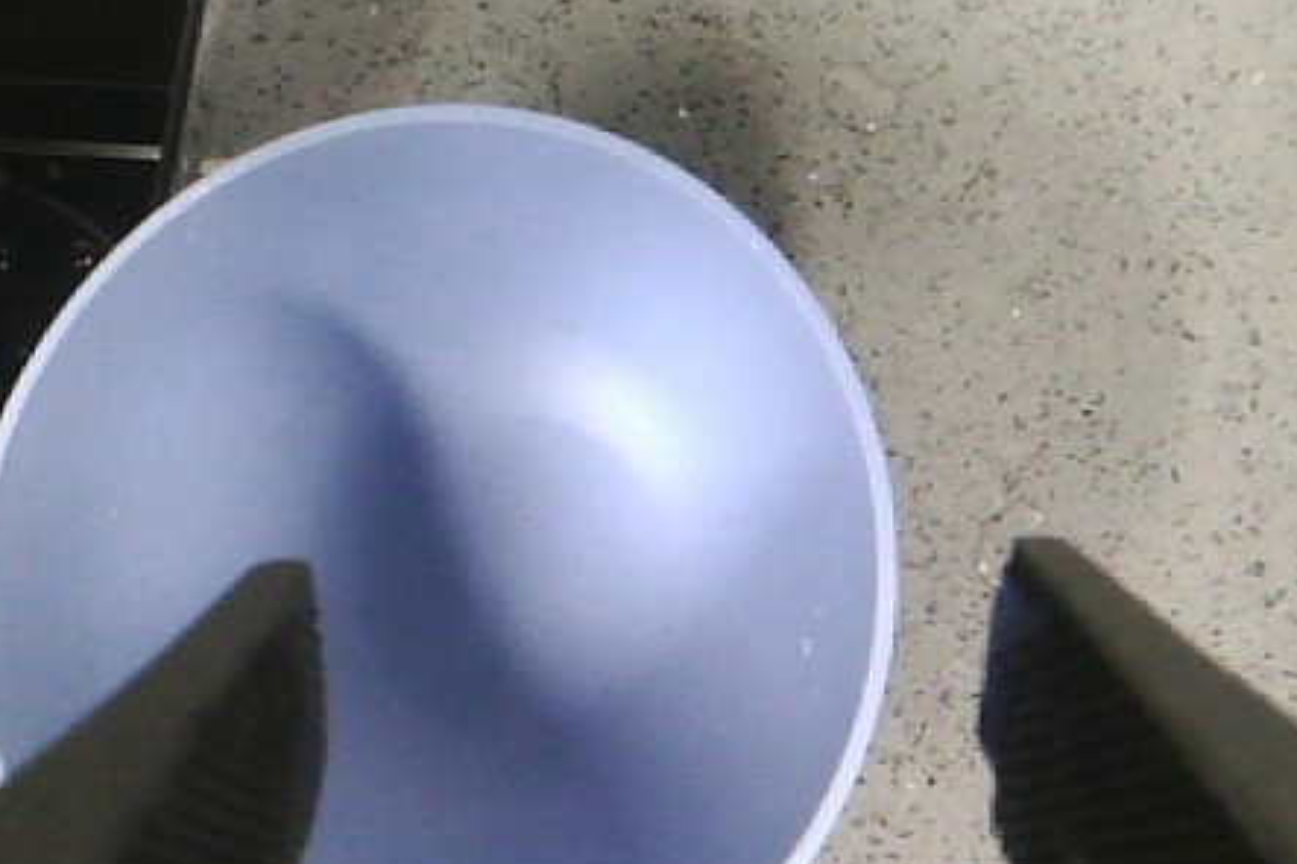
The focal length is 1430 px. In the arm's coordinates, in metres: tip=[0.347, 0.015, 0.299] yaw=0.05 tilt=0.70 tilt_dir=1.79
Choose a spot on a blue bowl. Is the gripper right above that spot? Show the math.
Blue bowl: pixel (458, 355)
Spot straight below the gripper: (790, 702)
Gap right in the picture ≈ -0.061 m
Gap up in the picture ≈ 0.066 m
Picture right, in the arm's axes = (cos(yaw), sin(yaw)) = (cos(0.05), sin(0.05)) = (0.999, 0.050)
Picture up, in the arm's axes = (-sin(yaw), cos(yaw)) = (-0.050, 0.999)
Move = gap right · picture right + gap up · picture up = -0.061 · (0.999, 0.050) + 0.066 · (-0.050, 0.999) = (-0.064, 0.063) m
Target = tip + move = (0.347, 0.015) + (-0.064, 0.063) = (0.283, 0.078) m
Length of the move = √((-0.064)² + 0.063²) = 0.090 m
Lined up (within 0.02 m)? 0.090 ≥ 0.02, so no
